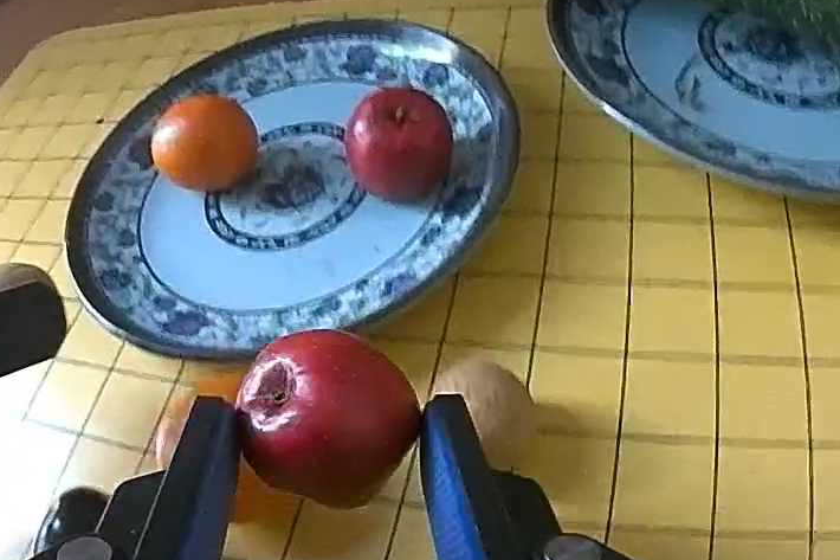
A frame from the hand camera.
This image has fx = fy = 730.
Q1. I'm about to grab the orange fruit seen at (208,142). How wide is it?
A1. 35 millimetres

